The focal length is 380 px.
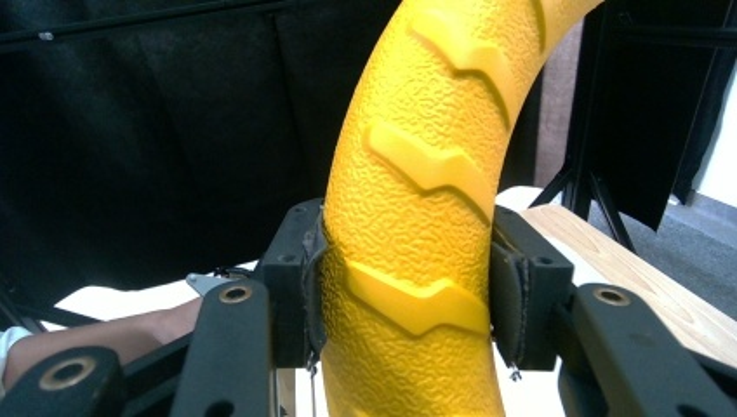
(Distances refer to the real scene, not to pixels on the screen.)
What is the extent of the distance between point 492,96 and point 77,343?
54.6cm

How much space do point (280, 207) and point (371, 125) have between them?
1.30m

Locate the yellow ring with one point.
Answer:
(418, 216)

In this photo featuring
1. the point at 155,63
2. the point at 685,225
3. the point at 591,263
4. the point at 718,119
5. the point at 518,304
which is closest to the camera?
the point at 518,304

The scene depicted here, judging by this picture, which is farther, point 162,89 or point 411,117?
point 162,89

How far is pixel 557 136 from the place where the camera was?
4.733 feet

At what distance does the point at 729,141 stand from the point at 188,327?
1837 mm

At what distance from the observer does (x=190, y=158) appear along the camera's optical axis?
118.5 centimetres

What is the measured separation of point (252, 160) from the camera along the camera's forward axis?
124.1 centimetres

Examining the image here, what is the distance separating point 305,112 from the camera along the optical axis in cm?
122.0

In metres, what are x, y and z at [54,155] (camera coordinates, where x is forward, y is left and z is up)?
(1.105, 0.923, 0.155)

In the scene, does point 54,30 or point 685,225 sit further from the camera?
point 685,225

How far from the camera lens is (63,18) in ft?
3.04

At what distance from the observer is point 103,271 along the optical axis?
52.41 inches

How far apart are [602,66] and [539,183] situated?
1.710 feet

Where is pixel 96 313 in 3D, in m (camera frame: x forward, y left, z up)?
(1.314, 0.951, -0.371)

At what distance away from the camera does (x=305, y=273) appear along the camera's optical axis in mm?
74

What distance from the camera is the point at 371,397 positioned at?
81 millimetres
